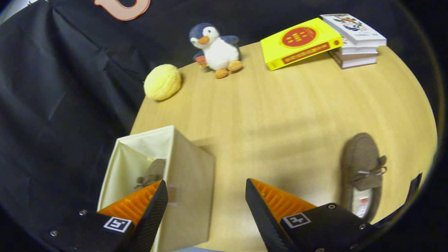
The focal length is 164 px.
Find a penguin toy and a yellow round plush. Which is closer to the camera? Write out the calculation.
Penguin toy: at (215, 50), depth ≈ 49.8 cm
Yellow round plush: at (161, 82), depth ≈ 57.4 cm
Depths: 49.8 < 57.4
Closer: penguin toy
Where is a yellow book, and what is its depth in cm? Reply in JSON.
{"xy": [300, 42], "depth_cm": 37.3}
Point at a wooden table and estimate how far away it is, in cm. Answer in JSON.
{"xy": [288, 115], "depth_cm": 34.9}
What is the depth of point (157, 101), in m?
0.669
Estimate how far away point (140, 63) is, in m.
0.945
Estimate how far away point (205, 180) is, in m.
0.305
